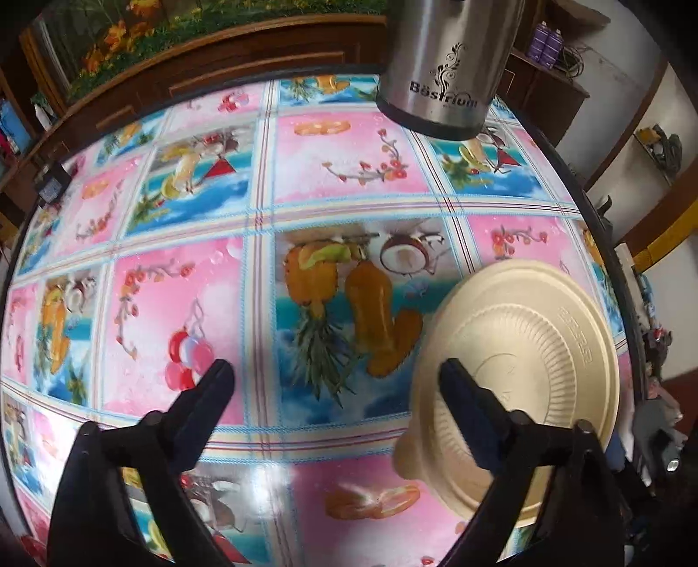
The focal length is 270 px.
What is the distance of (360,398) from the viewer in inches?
5.49

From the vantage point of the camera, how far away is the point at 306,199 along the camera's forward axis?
0.193 meters

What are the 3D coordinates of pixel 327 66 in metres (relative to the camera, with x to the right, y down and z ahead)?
(-0.011, -0.320, 0.295)

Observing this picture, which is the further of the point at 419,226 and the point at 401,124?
the point at 401,124

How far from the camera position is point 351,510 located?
112 millimetres

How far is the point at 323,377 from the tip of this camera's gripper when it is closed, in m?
0.022

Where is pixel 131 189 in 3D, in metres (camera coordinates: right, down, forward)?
(-0.215, -0.102, 0.209)

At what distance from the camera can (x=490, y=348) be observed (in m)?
0.148

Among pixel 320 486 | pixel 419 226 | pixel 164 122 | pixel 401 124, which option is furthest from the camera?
pixel 164 122

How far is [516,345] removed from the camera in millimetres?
148

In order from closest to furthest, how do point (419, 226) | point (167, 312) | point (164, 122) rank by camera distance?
point (167, 312)
point (419, 226)
point (164, 122)

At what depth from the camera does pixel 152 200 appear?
0.200 metres

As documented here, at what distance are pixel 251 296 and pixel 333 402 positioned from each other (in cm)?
8.1

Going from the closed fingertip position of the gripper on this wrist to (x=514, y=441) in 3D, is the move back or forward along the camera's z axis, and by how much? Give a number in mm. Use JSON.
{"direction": "back", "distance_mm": 77}

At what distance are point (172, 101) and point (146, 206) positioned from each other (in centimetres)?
22.8

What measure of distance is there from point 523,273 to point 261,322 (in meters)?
0.155

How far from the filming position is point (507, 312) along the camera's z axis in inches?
5.94

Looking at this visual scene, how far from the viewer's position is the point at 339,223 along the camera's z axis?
0.603ft

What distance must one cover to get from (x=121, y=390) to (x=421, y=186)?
278 millimetres

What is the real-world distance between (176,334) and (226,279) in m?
0.051

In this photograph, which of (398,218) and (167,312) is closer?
(167,312)

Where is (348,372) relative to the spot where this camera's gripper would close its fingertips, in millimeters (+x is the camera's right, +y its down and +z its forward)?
(7, 13, 15)

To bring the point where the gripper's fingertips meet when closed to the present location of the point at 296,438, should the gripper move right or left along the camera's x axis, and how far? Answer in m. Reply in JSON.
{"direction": "left", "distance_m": 0.021}

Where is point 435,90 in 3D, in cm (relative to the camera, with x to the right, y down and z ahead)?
(9.0, -17.5, 18.2)

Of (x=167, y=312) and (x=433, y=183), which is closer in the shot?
(x=167, y=312)

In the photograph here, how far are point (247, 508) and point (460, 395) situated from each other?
0.443 feet

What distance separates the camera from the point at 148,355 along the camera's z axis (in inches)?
5.76
